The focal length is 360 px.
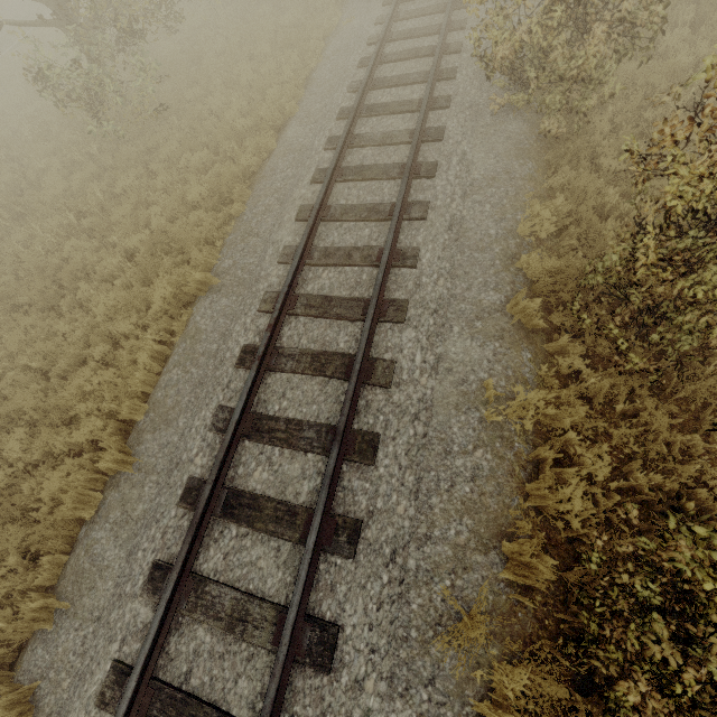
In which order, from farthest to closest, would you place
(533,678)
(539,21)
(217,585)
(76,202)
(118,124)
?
(118,124) > (76,202) > (539,21) > (217,585) > (533,678)

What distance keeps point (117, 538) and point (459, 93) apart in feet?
33.0

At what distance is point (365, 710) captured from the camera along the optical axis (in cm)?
349

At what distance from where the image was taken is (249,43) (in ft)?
40.2

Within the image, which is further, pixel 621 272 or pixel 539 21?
pixel 539 21

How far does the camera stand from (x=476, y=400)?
4688 mm

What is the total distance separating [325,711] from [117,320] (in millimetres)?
7523

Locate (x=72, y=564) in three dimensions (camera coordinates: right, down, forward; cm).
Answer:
(-403, 289, 505)

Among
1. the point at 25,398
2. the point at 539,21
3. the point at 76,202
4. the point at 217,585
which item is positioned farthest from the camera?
the point at 76,202

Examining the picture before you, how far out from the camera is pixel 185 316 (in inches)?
259

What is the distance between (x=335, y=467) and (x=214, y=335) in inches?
132

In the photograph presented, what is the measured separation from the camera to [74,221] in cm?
923

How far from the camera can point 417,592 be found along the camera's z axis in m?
3.89

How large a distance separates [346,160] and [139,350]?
557 cm

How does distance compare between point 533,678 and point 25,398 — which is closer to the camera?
point 533,678

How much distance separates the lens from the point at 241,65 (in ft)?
35.9

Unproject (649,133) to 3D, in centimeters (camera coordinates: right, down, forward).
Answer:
(548, -423, 675)

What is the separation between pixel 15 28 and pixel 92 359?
26946mm

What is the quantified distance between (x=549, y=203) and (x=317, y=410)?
4.87 m

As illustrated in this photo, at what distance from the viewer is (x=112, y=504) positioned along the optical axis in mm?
5230

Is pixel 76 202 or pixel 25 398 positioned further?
pixel 76 202

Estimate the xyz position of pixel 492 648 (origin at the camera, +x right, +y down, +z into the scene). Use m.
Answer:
(1.35, 2.93, 3.62)

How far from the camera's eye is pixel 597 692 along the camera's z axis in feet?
11.9
